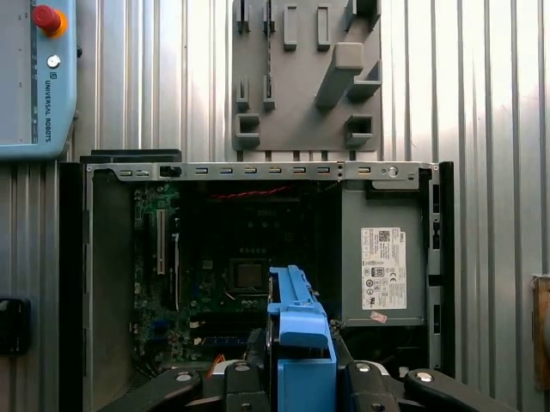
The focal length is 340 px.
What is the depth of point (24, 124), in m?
0.442
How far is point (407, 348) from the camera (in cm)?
32.4
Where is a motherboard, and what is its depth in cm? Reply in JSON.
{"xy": [233, 275], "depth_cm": 45.5}
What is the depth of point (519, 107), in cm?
48.5
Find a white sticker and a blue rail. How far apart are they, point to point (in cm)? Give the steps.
White sticker: pixel (384, 267), depth ~ 32.2 cm
Blue rail: pixel (296, 336), depth ~ 12.0 cm
Difference across the image ~ 9.6 cm
Depth difference = 32.2 - 12.0 = 20.2 cm
Straight-line distance = sqrt(difference across the image**2 + depth difference**2) = sqrt(9.6**2 + 20.2**2) = 22.4 cm
